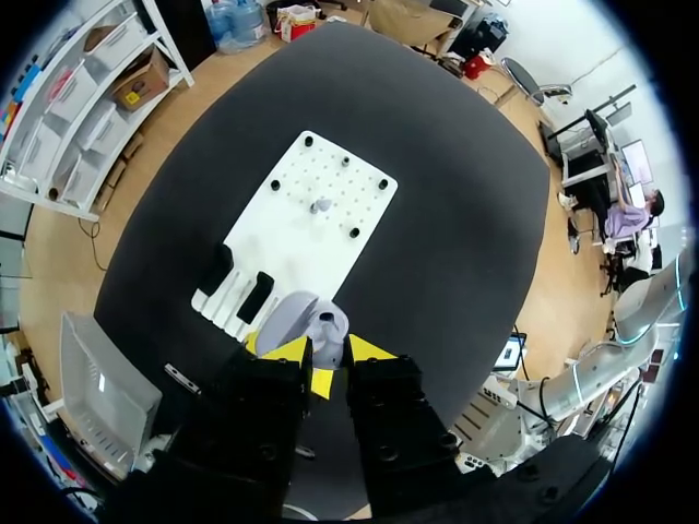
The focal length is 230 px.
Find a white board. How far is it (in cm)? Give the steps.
Pixel: (307, 250)
Opposite edges: (242, 213), (345, 278)
Size in pixels = √((345 - 242)² + (278 - 213)²) = 122 px
Real size ≈ 15.8 cm
Distance from the camera = focal length · real size / size in pixels = 230 · 15.8 / 122 = 29.8 cm
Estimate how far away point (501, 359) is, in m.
0.737
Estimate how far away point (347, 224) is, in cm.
29.6
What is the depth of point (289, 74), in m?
0.314
